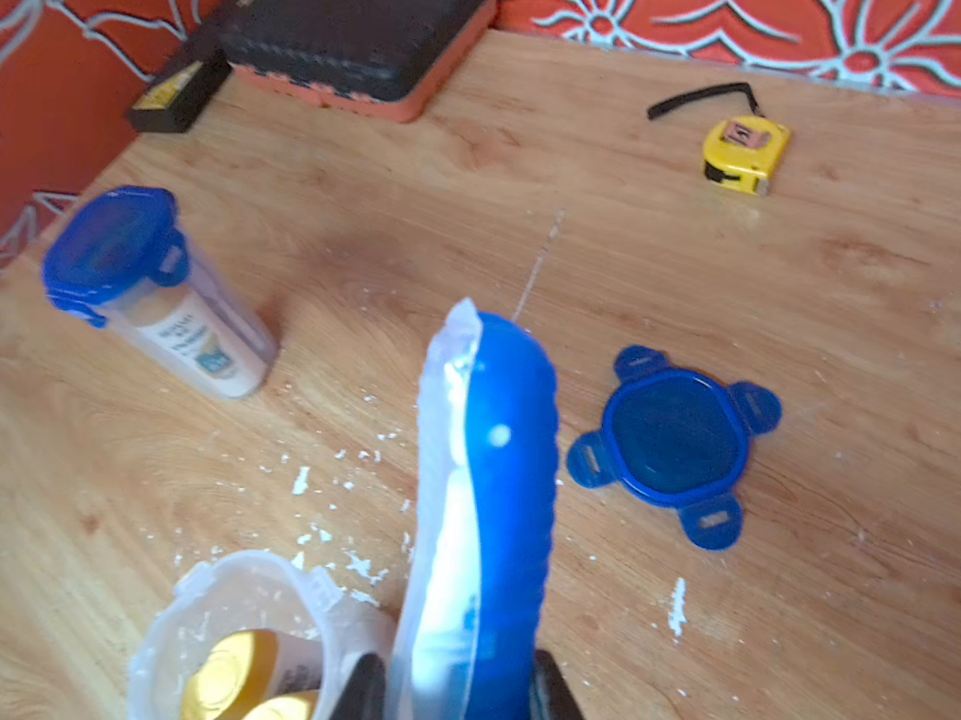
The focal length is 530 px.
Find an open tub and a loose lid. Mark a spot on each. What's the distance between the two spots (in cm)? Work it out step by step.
Open tub: at (156, 680), depth ≈ 20.9 cm
Loose lid: at (673, 446), depth ≈ 32.8 cm
Offset across the image ≈ 26.1 cm
Depth offset = 32.8 - 20.9 = 11.9 cm
Total distance = √(offset across the image² + depth offset²) = √(26.1² + 11.9²) = 28.7 cm
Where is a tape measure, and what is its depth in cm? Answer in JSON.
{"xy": [746, 157], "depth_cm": 40.0}
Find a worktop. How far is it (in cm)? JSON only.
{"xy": [947, 491], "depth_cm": 28.9}
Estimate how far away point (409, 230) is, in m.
0.477
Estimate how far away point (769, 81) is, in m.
0.461
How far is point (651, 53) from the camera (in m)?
0.518
